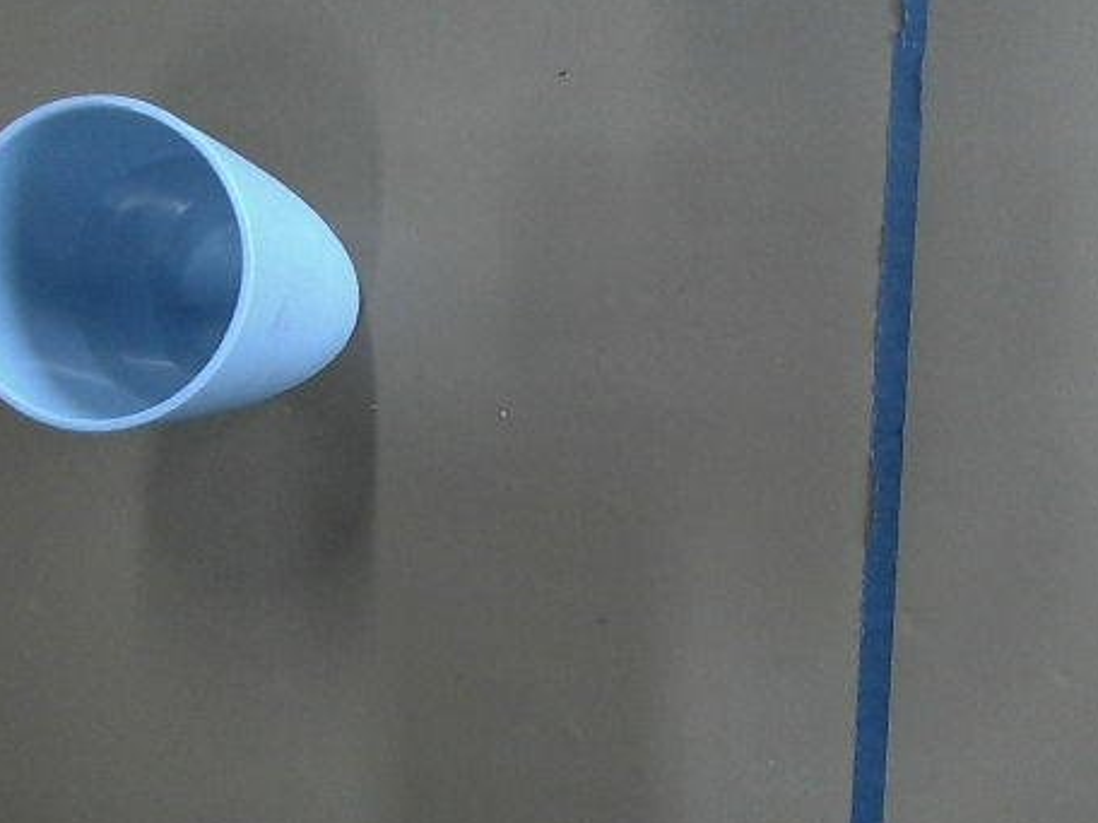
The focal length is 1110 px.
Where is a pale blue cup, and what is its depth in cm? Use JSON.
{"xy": [133, 275], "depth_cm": 33.5}
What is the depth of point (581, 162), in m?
0.36
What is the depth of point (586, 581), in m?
0.36
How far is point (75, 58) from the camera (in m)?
0.37
